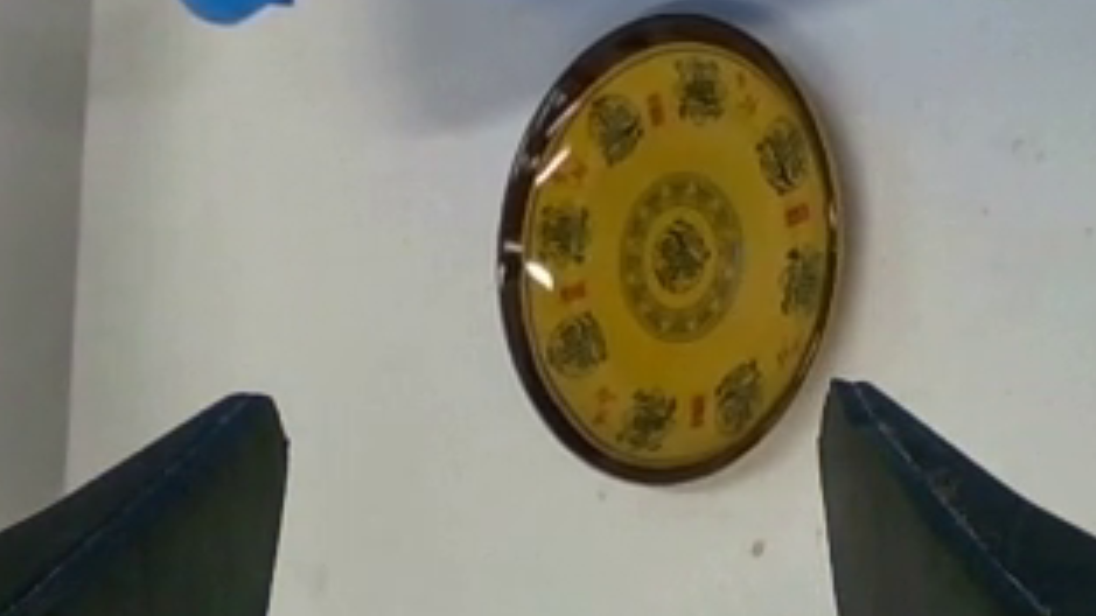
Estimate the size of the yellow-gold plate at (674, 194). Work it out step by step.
Physical span ~ 14.8 cm
Opposite edges: (668, 15), (668, 481)
Apparent span = 481 - 15 = 466 px
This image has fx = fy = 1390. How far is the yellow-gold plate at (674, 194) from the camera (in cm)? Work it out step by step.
Depth = focal length * physical span / apparent span = 1390 * 14.8 / 466 = 44.1 cm
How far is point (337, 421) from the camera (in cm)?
59.7
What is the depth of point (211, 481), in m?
0.121
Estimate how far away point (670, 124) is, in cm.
45.9
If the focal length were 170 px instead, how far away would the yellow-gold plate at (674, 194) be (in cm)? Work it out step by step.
Depth = focal length * physical span / apparent span = 170 * 14.8 / 466 = 5.4 cm
